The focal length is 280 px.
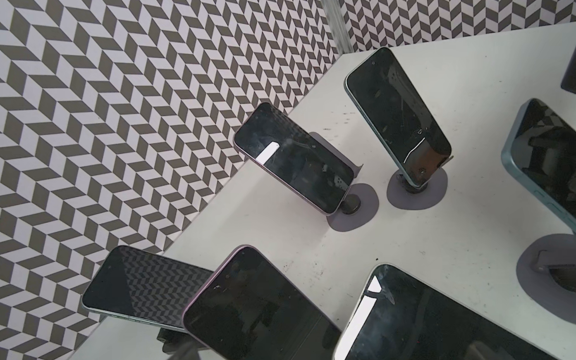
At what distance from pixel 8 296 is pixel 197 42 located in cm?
49.9

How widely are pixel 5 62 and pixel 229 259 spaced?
1.456 ft

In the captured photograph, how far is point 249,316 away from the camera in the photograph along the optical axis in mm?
222

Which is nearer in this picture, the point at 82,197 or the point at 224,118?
the point at 82,197

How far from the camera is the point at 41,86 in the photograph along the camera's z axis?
469 millimetres

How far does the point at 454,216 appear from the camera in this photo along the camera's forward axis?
0.318m

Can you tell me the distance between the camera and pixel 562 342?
7.64 inches

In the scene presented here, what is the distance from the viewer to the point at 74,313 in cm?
52.9

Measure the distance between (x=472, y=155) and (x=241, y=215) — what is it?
15.61 inches

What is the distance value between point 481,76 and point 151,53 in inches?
23.25

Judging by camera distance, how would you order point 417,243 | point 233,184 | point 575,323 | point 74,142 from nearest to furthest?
point 575,323 < point 417,243 < point 74,142 < point 233,184

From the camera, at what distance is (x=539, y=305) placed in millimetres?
218

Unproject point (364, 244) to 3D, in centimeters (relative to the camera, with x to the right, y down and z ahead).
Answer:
(10.6, 8.2, 35.9)

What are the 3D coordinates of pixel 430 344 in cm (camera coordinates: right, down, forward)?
(8.4, 9.1, 14.9)

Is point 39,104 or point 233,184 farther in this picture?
point 233,184

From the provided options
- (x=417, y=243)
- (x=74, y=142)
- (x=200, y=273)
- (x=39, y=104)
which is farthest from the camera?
(x=74, y=142)

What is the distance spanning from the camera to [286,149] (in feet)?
1.159

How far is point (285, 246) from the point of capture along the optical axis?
427mm

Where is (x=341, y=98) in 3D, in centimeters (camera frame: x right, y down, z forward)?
(13.3, -17.4, 65.0)

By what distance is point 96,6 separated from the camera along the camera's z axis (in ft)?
1.627

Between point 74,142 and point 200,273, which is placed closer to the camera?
point 200,273

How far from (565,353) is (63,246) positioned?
0.669 m

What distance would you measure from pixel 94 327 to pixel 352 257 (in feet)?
1.652
